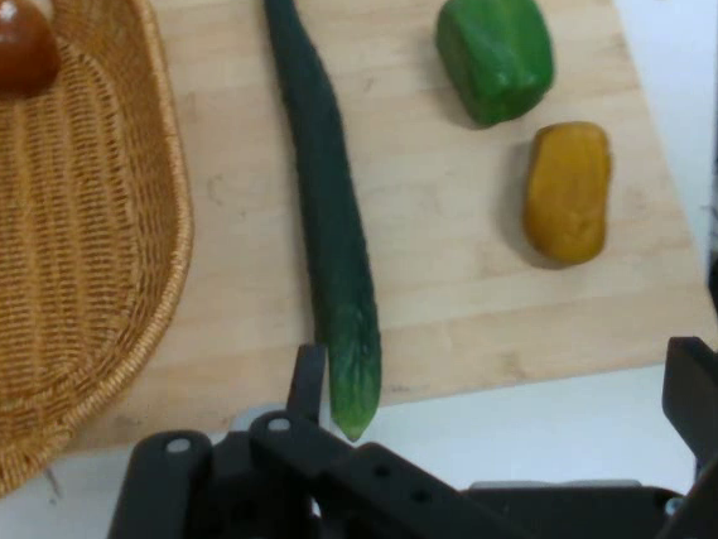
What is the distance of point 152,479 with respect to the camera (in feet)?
0.390

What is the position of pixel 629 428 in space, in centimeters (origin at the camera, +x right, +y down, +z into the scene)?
(16.8, 9.9, 47.5)

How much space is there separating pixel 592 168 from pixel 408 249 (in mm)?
126

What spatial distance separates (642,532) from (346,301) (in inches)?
13.61

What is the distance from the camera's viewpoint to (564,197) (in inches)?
18.26

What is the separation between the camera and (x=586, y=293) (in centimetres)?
49.3

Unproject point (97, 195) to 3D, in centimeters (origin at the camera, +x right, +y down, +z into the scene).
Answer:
(-17.2, -4.9, 51.0)

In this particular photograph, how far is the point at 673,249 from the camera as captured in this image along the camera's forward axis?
0.504 meters

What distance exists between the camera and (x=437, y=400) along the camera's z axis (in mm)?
480

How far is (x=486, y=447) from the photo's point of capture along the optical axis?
18.54 inches

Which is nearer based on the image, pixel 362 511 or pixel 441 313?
pixel 362 511

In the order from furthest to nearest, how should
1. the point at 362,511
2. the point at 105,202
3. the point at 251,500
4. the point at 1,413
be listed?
the point at 105,202, the point at 1,413, the point at 251,500, the point at 362,511

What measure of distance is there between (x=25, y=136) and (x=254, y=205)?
0.162 metres

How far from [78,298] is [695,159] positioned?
16.76 inches

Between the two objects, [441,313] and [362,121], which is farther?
[362,121]

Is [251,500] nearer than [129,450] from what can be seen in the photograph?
Yes

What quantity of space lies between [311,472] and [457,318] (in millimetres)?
373

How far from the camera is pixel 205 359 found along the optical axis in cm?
47.9

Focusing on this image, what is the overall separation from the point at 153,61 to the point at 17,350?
0.640 feet

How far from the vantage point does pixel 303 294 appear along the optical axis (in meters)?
0.493

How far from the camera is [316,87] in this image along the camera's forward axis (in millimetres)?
511

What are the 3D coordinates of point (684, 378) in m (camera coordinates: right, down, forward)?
(0.074, 0.025, 0.173)

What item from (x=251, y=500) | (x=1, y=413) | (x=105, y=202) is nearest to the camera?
(x=251, y=500)
